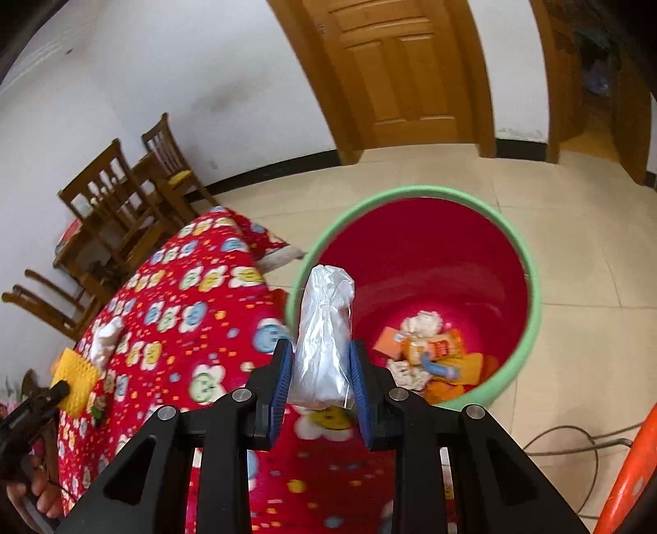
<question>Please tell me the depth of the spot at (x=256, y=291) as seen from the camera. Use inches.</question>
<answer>8.9 in</answer>
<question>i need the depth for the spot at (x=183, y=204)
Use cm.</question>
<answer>135.5 cm</answer>
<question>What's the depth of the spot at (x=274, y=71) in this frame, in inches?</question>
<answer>43.1 in</answer>
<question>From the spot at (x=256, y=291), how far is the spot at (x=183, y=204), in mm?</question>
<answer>1466 mm</answer>
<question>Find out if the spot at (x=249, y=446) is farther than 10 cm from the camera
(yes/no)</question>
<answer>no</answer>
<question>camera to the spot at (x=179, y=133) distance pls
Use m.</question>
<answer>1.638 m</answer>
